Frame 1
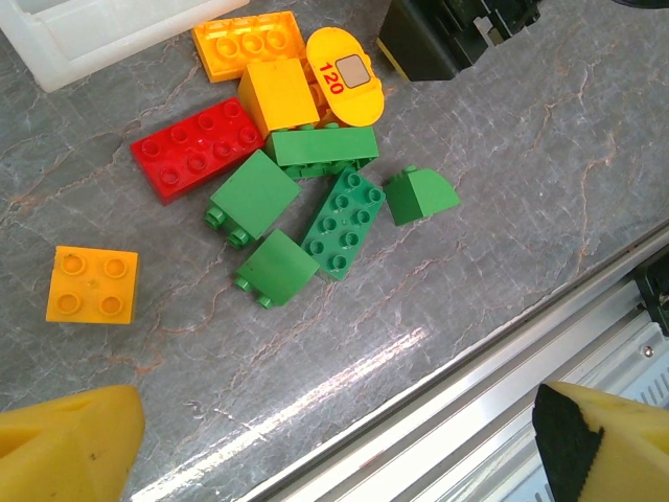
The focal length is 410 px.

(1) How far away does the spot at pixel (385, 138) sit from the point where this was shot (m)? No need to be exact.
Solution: Around 0.29 m.
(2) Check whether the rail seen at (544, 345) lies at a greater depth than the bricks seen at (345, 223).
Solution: Yes.
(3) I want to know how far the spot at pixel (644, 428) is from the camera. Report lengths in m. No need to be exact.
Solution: Around 0.07 m.
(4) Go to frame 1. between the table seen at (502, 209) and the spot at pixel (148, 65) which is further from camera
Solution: The table seen at (502, 209).
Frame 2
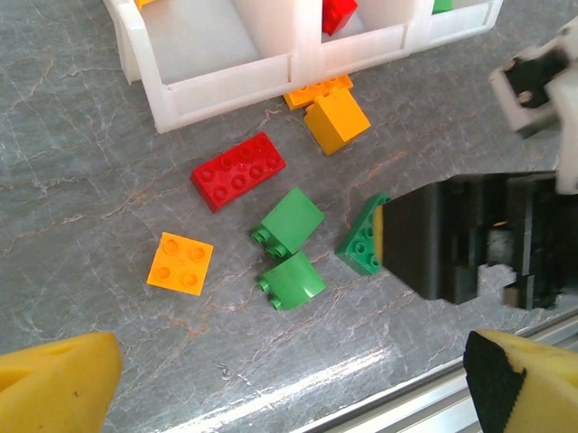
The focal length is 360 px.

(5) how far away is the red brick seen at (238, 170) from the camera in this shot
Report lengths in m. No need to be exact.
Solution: Around 0.26 m.
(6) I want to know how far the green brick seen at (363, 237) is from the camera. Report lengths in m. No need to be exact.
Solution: Around 0.28 m.
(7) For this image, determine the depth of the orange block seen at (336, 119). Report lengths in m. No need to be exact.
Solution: Around 0.28 m.
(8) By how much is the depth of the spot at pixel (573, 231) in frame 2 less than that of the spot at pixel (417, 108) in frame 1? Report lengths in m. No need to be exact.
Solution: 0.15 m.
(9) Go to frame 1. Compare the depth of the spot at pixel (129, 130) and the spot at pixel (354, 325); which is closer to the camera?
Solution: The spot at pixel (129, 130).
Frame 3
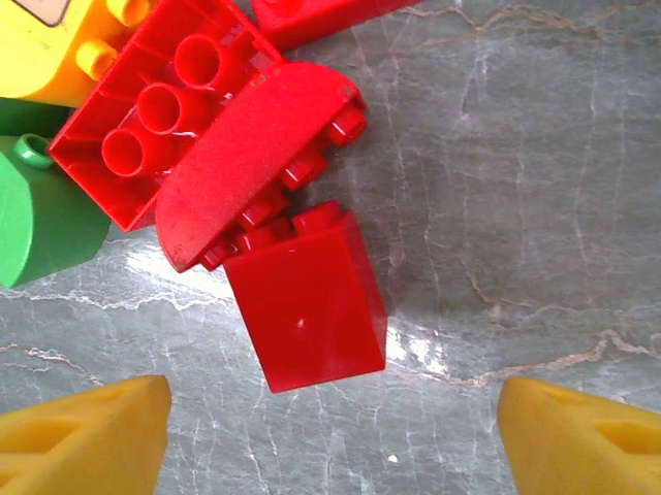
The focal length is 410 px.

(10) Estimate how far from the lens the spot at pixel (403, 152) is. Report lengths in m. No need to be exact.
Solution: Around 0.12 m.
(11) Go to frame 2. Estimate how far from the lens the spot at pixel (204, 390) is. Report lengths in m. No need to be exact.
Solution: Around 0.24 m.
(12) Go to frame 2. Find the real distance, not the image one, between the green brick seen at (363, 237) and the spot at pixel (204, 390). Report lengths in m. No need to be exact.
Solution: Around 0.16 m.
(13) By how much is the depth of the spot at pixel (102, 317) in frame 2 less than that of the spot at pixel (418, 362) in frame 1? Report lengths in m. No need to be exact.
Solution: 0.05 m.
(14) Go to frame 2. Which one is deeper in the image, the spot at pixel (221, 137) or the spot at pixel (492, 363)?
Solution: The spot at pixel (221, 137).
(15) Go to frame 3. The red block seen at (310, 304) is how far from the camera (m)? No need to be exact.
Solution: Around 0.10 m.
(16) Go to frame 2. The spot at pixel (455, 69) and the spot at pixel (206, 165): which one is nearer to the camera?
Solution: The spot at pixel (206, 165).
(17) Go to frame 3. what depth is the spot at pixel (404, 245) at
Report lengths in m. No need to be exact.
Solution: Around 0.13 m.
